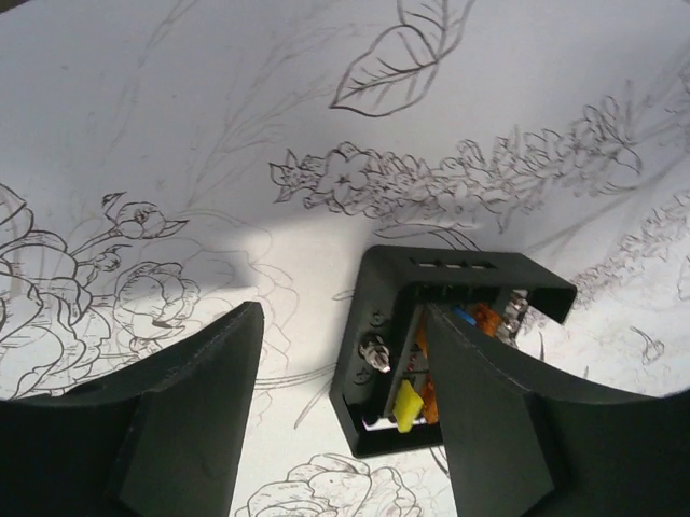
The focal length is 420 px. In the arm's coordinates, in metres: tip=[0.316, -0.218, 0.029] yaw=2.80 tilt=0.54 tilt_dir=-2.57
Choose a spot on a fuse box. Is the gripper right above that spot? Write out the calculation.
Fuse box: at (431, 292)
Where the gripper would land: (310, 281)
Gap right in the picture ≈ 0.037 m
Gap up in the picture ≈ 0.004 m
Picture right, in the arm's axes = (cos(yaw), sin(yaw)) = (cos(2.80), sin(2.80)) = (-0.942, 0.335)
Picture up, in the arm's axes = (-sin(yaw), cos(yaw)) = (-0.335, -0.942)
Move = gap right × picture right + gap up × picture up = 0.037 × (-0.942, 0.335) + 0.004 × (-0.335, -0.942) = (-0.036, 0.009) m
Target = tip + move = (0.316, -0.218) + (-0.036, 0.009) = (0.280, -0.209) m
Length of the move = √((-0.036)² + 0.009²) = 0.037 m
Lined up (within 0.02 m)? 0.037 ≥ 0.02, so no
